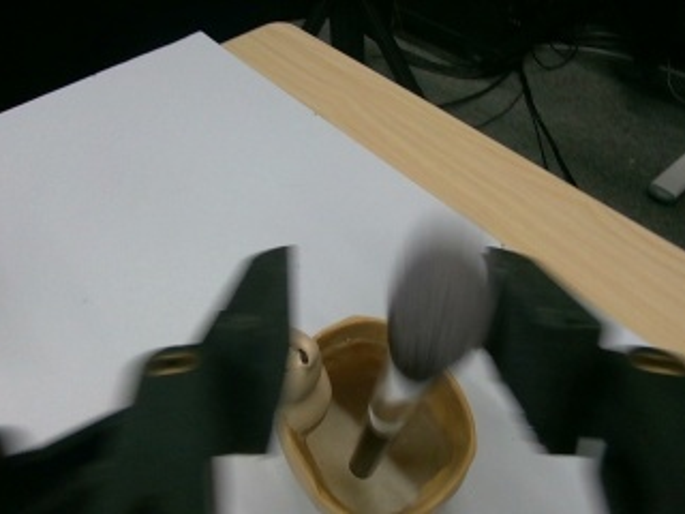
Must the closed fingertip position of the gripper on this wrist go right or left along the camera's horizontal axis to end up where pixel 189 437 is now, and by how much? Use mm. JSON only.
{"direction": "left", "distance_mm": 28}

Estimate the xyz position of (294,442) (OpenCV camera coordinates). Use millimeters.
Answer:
(-17, 65, 163)

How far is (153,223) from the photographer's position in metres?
0.33

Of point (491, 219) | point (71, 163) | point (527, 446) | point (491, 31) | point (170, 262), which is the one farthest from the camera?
point (491, 31)

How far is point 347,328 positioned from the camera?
0.19 m

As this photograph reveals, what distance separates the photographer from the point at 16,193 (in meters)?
0.36

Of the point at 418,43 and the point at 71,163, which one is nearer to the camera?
the point at 71,163

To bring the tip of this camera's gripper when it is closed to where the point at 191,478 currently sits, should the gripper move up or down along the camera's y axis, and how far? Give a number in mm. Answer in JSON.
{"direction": "down", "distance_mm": 17}

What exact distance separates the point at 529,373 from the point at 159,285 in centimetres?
27.0

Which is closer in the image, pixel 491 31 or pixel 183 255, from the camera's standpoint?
pixel 183 255

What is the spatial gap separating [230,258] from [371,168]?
0.419ft

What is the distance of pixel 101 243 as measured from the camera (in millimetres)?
326

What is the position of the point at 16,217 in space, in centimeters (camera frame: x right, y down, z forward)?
(-24.2, -2.9, 34.6)

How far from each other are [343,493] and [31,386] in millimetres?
186

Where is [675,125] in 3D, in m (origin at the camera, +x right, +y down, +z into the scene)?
(0.991, -0.392, 1.359)

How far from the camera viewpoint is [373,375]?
0.708 ft

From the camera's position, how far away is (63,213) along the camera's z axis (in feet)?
1.14

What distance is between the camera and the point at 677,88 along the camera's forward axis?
144.0cm

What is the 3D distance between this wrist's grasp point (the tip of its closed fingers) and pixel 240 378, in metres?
0.05

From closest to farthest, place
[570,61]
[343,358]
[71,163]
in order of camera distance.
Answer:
1. [343,358]
2. [71,163]
3. [570,61]

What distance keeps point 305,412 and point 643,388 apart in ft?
0.40

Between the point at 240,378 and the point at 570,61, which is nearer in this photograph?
the point at 240,378

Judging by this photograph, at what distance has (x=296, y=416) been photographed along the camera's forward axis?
165 mm

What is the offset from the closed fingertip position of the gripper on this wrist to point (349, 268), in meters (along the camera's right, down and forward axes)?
(-0.005, 0.001, 0.190)

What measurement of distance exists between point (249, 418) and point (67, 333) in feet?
0.85

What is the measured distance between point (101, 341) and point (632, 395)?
0.29m

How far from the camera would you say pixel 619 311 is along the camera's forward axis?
0.947 ft
